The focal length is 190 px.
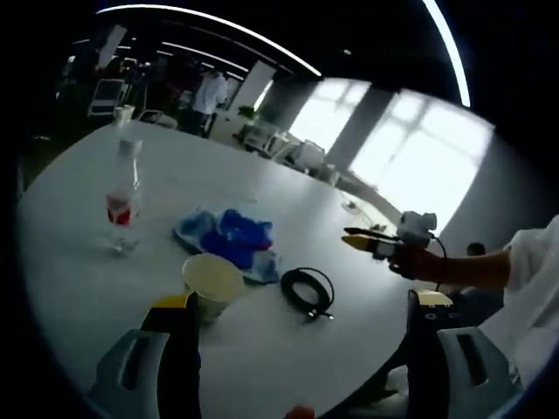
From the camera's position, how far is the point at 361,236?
32.8cm

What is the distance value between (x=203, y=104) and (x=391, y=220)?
3037mm

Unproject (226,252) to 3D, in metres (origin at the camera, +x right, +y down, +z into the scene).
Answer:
(-0.133, 0.070, 0.327)

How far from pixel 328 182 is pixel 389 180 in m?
0.896

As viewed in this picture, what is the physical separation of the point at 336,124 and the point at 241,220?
3476mm

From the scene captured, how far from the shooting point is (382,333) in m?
0.344

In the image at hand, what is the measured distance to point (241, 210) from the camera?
498 millimetres

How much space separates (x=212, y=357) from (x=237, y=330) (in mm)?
60

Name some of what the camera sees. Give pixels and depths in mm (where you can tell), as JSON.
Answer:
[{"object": "paper cup", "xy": [212, 285], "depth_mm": 187}, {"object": "white table", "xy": [105, 288]}]

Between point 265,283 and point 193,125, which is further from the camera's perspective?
point 193,125

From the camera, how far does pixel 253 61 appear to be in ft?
13.138

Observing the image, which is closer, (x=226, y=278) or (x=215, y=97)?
(x=226, y=278)

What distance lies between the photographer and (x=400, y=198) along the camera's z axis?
2203mm

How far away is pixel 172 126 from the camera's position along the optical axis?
1900mm

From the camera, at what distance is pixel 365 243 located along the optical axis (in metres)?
0.326

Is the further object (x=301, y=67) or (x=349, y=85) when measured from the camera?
(x=301, y=67)

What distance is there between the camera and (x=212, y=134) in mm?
2644

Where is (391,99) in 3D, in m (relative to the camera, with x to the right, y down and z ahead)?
(1.565, -1.941, 2.345)
